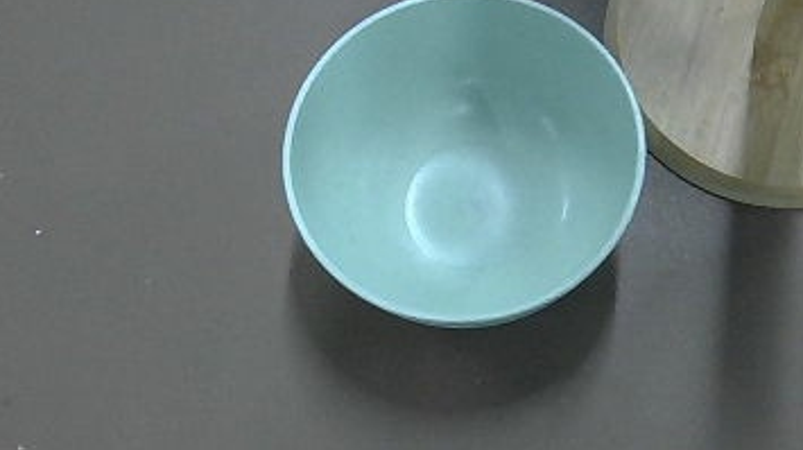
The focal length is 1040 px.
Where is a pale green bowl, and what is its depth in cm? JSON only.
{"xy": [464, 145], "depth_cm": 43.1}
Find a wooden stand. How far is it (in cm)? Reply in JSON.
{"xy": [786, 30], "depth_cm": 41.3}
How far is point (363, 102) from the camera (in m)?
0.412
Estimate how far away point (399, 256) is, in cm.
41.6
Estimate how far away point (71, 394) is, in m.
0.428
